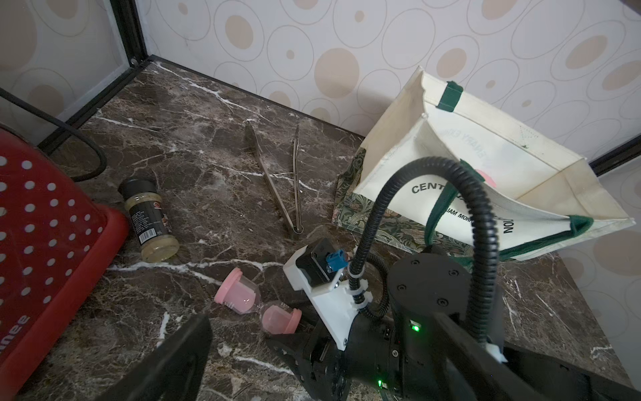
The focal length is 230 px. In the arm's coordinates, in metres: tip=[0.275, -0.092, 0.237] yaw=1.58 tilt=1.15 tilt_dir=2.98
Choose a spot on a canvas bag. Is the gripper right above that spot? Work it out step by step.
Canvas bag: pixel (417, 134)
Spot straight below the gripper: (249, 363)
Error right in the image ≈ 0.131 m
Error up in the image ≈ 0.198 m
Image right, in the arm's axes = (cos(yaw), sin(yaw)) = (cos(1.58), sin(1.58)) = (-0.009, 1.000)
Image up, in the arm's axes = (-sin(yaw), cos(yaw)) = (-1.000, -0.009)
Move = error right · image right + error up · image up = 0.131 · (-0.009, 1.000) + 0.198 · (-1.000, -0.009) = (-0.199, 0.129) m
Target = tip + move = (0.275, -0.092) + (-0.199, 0.129) = (0.076, 0.037) m
Distance to move = √((-0.199)² + 0.129²) = 0.237 m
Lined up (within 0.02 m)? 0.237 ≥ 0.02, so no
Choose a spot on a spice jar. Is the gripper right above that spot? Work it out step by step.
Spice jar: pixel (143, 201)
Spot straight below the gripper: (249, 363)
Error right in the image ≈ -0.165 m
Error up in the image ≈ 0.156 m
Image right, in the arm's axes = (cos(yaw), sin(yaw)) = (cos(1.58), sin(1.58)) = (-0.009, 1.000)
Image up, in the arm's axes = (-sin(yaw), cos(yaw)) = (-1.000, -0.009)
Move = error right · image right + error up · image up = -0.165 · (-0.009, 1.000) + 0.156 · (-1.000, -0.009) = (-0.155, -0.166) m
Target = tip + move = (0.275, -0.092) + (-0.155, -0.166) = (0.120, -0.258) m
Distance to move = √((-0.155)² + (-0.166)²) = 0.227 m
Lined up (within 0.02 m)? 0.227 ≥ 0.02, so no
